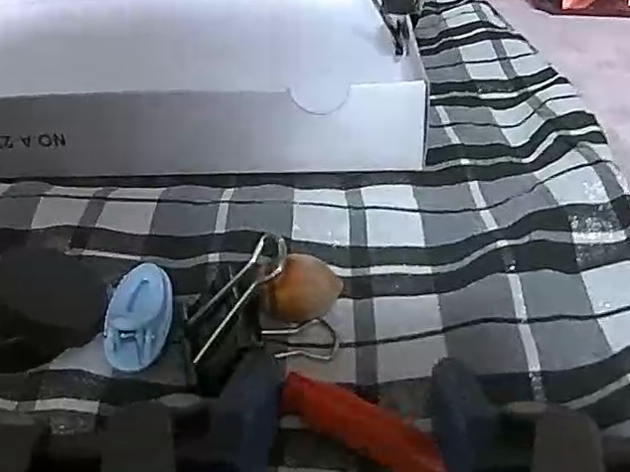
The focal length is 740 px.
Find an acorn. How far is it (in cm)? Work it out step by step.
Position in the image: (304, 292)
Edges: (282, 320), (323, 263)
Apparent size = sqrt((323 - 282)^2 + (320 - 263)^2) = 70 px
Physical size: about 1.9 cm
Depth = focal length * physical size / apparent size = 740 * 1.9 / 70 = 20.1 cm
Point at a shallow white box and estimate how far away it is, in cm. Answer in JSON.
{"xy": [227, 59], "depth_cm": 35.3}
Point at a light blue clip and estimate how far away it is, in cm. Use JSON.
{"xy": [139, 314], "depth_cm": 18.8}
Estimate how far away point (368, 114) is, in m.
0.256
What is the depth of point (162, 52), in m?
0.364
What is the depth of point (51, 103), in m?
0.248
